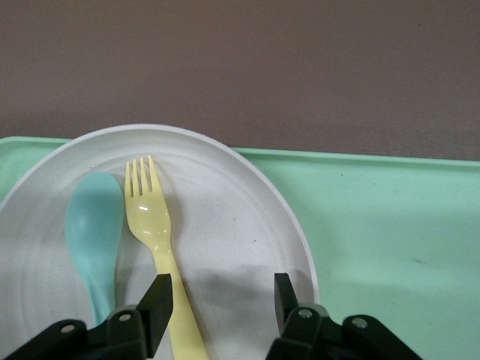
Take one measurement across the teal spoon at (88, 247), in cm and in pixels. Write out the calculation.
Real size ≈ 2.7 cm
Opposite edges: (67, 245), (117, 250)
Size in the image = √((117 - 67)² + (250 - 245)²) = 50 px
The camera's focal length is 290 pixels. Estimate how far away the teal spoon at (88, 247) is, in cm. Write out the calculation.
Distance = focal length · real size / size in the image = 290 · 2.7 / 50 = 15.7 cm
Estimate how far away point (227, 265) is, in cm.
17.5
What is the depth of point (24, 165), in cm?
19.2
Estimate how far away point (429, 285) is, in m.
0.175
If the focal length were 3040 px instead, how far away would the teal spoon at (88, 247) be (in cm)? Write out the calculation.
Distance = focal length · real size / size in the image = 3040 · 2.7 / 50 = 164.2 cm
